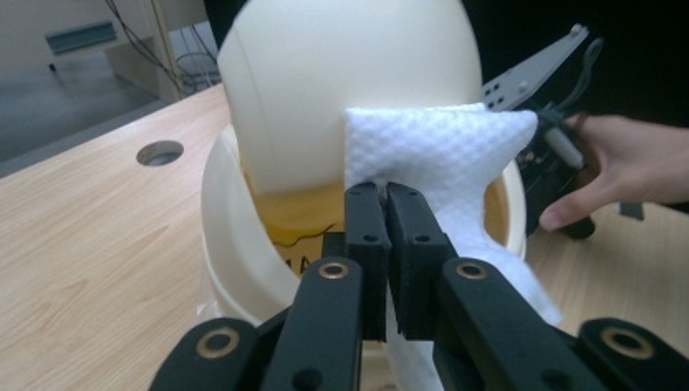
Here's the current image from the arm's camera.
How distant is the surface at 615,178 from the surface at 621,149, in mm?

It comes to 21mm.

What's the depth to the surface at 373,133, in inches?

About 4in.

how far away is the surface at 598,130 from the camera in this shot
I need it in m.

That's 0.26m.

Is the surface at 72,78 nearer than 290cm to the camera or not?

Yes

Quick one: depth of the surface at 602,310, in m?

Roughly 0.28m from the viewpoint.

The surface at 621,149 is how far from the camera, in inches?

Roughly 10in.

